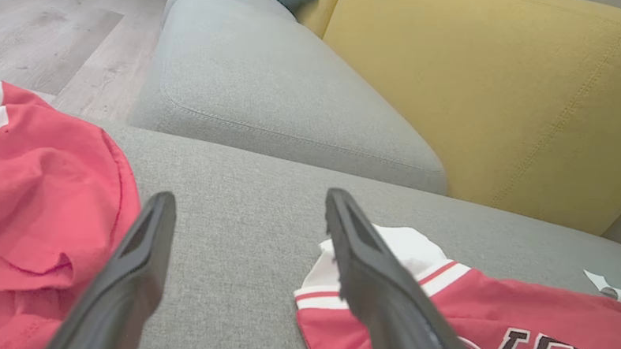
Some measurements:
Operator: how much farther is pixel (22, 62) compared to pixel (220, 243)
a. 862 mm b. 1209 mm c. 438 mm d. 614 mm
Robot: a.
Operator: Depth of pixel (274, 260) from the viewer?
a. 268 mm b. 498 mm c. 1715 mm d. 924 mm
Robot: a.
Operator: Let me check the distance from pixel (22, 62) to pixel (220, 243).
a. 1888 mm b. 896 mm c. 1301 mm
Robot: c.
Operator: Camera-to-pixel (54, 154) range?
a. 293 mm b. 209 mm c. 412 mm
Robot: b.
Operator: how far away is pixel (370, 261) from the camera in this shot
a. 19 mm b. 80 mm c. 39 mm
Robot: b.
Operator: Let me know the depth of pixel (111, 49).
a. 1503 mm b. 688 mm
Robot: a.
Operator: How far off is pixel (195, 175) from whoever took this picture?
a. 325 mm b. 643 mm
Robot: a.
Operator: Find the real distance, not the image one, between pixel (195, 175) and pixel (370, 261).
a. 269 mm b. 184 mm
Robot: a.
